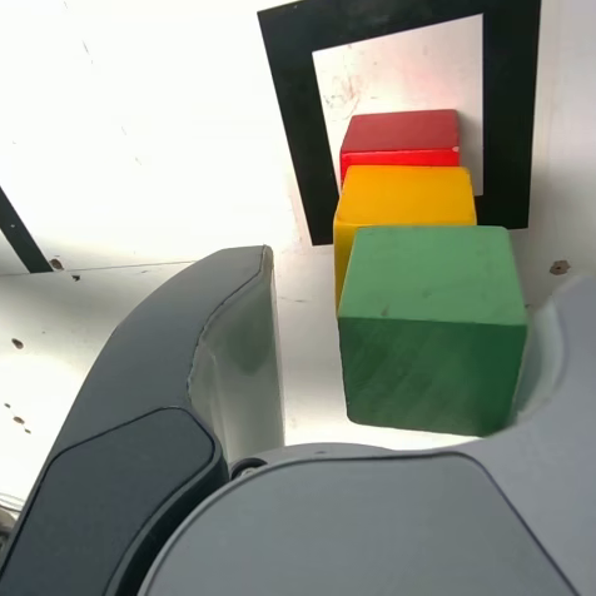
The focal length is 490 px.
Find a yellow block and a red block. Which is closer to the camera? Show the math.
Yellow block: pixel (435, 195), depth ~ 14.9 cm
Red block: pixel (398, 138), depth ~ 17.3 cm
Compare the depths: 14.9 < 17.3
Closer to the camera: yellow block
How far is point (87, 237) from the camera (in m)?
0.282
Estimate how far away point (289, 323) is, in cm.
28.5
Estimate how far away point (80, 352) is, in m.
0.355
